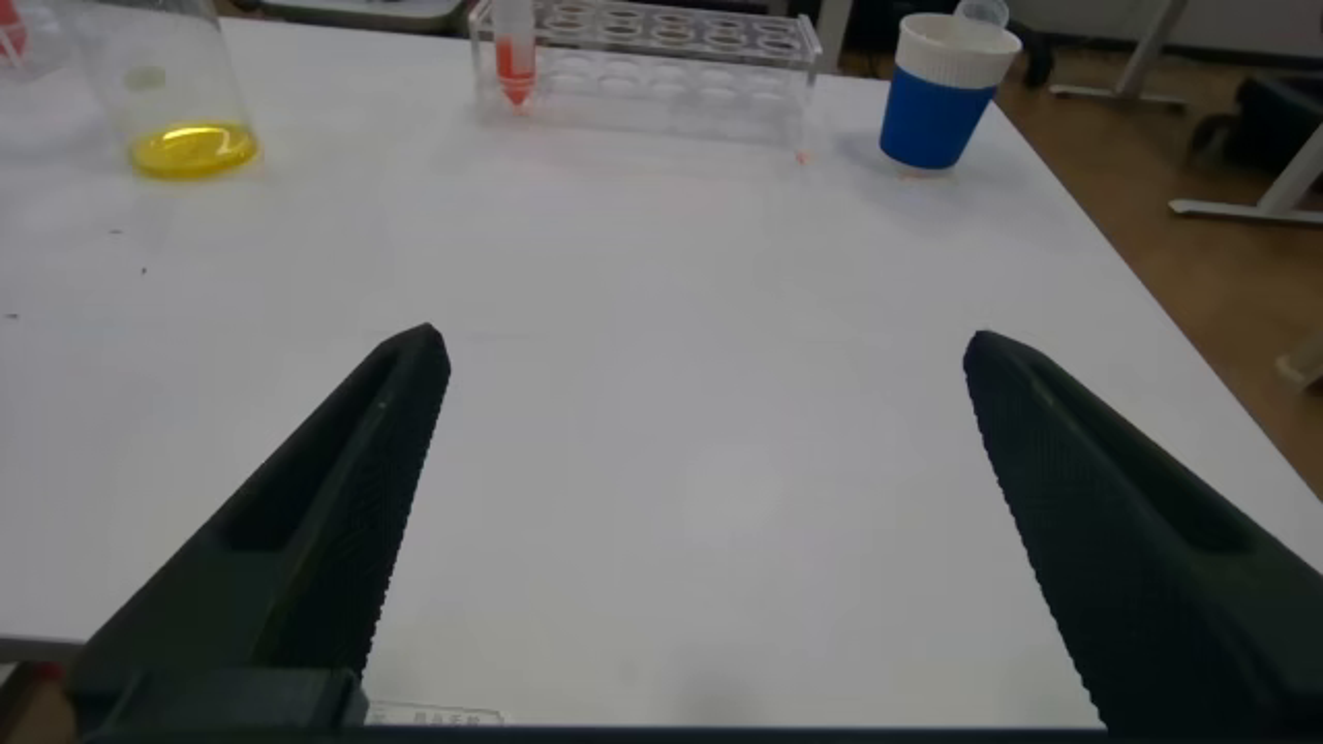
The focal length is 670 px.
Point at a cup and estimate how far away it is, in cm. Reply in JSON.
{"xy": [954, 63], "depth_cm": 42.1}
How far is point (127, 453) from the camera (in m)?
0.263
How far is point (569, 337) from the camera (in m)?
0.333
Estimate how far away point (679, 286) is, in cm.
37.0
